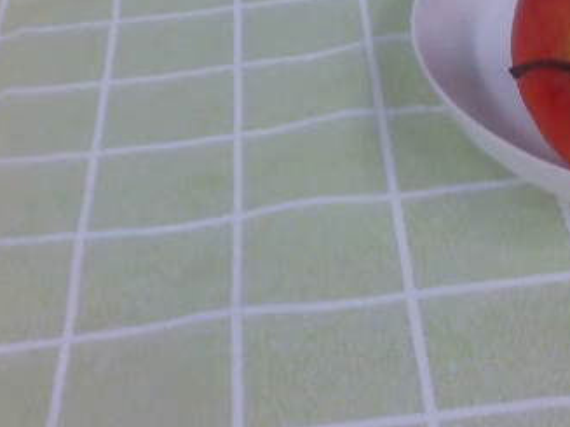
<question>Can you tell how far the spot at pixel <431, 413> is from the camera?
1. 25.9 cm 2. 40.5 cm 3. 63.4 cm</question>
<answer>1</answer>
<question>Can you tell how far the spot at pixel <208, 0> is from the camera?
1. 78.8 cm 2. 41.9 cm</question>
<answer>2</answer>
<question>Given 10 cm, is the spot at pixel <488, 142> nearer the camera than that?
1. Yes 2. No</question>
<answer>2</answer>
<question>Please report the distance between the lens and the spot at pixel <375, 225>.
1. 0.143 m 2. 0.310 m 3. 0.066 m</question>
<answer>2</answer>
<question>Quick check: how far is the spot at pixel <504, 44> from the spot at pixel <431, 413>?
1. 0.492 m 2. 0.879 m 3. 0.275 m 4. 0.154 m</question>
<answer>4</answer>
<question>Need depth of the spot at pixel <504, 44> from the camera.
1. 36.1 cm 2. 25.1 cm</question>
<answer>1</answer>
